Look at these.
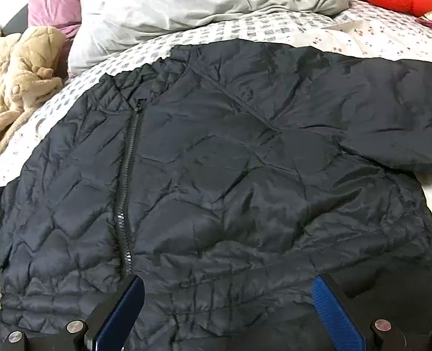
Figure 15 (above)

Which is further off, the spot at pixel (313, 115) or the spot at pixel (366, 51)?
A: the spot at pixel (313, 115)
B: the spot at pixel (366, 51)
B
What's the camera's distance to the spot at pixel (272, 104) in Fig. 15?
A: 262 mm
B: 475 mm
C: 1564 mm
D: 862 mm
A
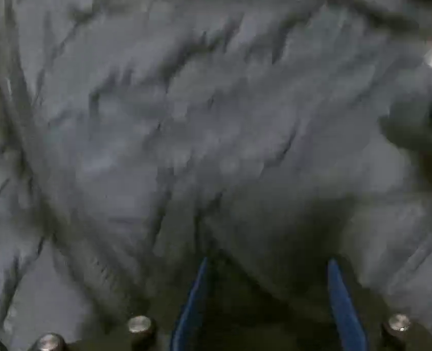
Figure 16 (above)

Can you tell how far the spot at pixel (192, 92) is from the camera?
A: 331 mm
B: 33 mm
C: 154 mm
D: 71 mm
C
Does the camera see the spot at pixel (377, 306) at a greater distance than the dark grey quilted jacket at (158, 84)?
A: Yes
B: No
B
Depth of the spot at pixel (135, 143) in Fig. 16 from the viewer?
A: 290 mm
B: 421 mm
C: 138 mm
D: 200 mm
C
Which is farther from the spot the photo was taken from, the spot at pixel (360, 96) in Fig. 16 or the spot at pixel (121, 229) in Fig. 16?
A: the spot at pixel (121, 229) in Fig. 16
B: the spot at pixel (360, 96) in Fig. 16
B
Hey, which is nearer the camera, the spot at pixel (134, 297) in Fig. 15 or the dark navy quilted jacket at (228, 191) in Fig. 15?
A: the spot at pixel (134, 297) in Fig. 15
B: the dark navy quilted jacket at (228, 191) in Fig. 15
A
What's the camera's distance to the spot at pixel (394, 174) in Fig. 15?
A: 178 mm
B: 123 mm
A
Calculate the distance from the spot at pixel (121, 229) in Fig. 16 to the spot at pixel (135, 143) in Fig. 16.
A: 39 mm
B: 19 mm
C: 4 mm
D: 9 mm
A
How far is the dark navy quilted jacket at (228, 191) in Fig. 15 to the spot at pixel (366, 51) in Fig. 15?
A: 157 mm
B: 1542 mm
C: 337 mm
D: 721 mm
C
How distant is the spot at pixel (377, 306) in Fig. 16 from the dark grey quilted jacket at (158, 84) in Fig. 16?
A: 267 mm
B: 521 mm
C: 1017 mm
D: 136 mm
D
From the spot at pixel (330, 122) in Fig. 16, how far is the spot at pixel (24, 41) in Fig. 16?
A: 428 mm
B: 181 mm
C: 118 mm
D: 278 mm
B
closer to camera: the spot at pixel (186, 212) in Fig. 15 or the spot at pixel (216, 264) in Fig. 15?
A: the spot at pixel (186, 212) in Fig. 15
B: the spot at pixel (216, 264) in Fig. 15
B
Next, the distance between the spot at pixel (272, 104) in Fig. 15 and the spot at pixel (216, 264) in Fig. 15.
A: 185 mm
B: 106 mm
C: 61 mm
A
